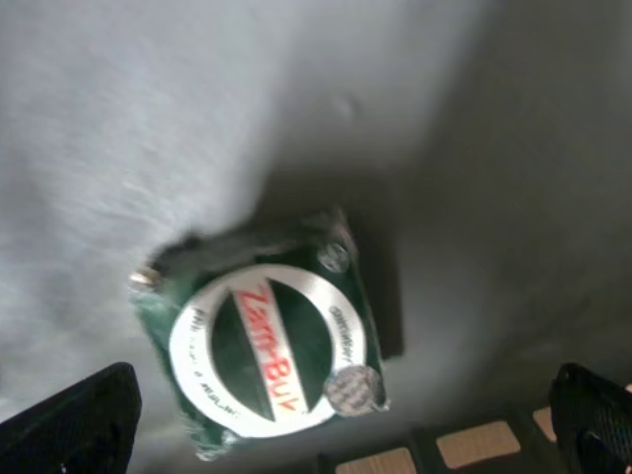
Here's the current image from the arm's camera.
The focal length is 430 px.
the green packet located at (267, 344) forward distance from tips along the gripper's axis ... 2.4 cm
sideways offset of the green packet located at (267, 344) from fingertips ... left by 2.0 cm
